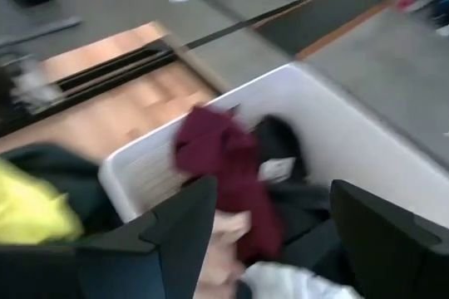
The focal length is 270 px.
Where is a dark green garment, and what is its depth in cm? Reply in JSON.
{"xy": [42, 159], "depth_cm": 35.5}
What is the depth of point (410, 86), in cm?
203.4
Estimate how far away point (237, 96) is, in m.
0.365
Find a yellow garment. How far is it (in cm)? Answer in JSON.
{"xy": [29, 217], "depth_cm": 29.6}
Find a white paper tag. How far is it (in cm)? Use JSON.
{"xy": [275, 169], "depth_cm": 35.7}
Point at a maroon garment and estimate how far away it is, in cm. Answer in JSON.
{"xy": [216, 149], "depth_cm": 32.2}
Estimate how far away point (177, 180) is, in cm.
38.2
